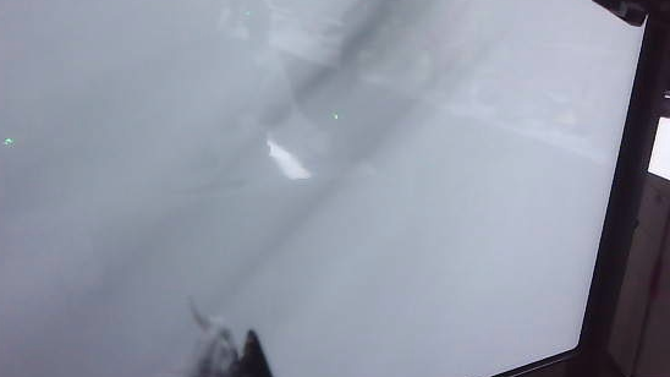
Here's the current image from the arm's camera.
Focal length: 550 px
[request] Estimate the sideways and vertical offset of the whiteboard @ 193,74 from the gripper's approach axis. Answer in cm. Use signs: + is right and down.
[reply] -6.4, 8.3
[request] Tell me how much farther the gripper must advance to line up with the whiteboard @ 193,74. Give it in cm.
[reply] 31.3
